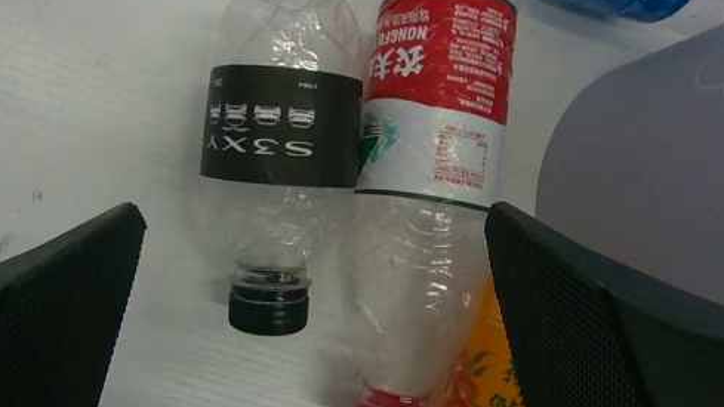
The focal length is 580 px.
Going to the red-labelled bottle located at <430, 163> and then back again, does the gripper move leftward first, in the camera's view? no
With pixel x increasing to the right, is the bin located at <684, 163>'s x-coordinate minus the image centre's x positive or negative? positive
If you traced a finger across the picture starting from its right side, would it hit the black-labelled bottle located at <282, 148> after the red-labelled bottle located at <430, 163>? yes
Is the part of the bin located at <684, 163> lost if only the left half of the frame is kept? yes
